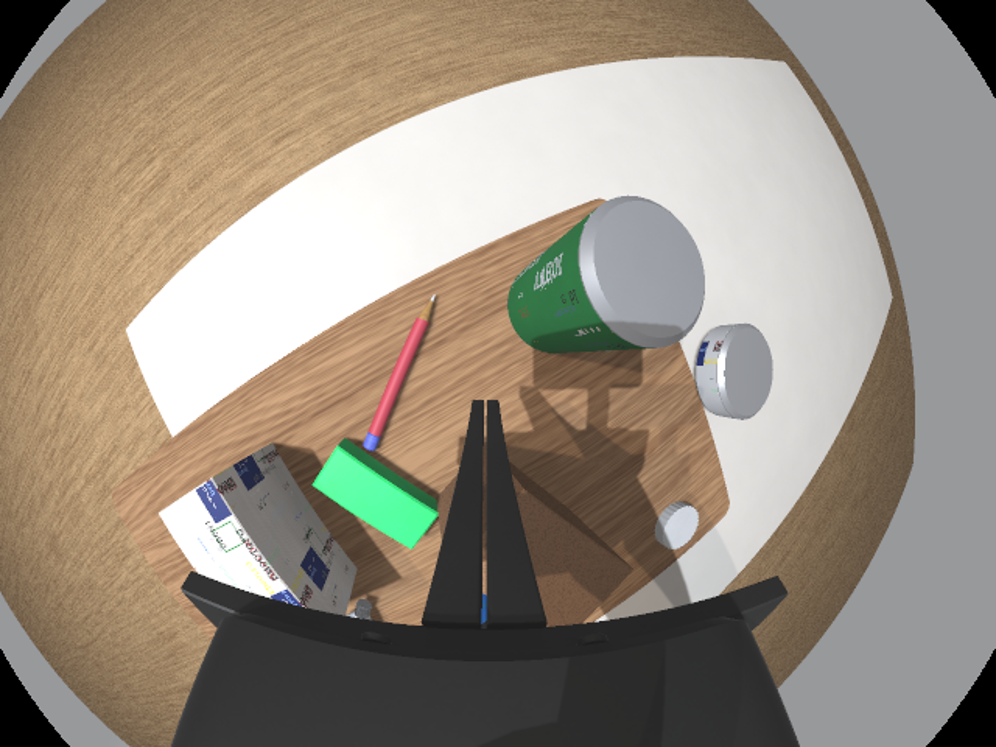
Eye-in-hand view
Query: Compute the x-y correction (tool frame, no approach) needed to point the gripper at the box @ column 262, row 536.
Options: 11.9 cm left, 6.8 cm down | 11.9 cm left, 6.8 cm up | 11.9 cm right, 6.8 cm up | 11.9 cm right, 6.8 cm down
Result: 11.9 cm left, 6.8 cm down
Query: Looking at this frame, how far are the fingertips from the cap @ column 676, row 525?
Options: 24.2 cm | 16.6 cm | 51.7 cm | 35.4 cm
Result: 24.2 cm
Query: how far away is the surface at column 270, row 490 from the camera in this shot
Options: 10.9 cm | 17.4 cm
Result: 17.4 cm
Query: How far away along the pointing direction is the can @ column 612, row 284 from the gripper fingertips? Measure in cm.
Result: 0.7 cm
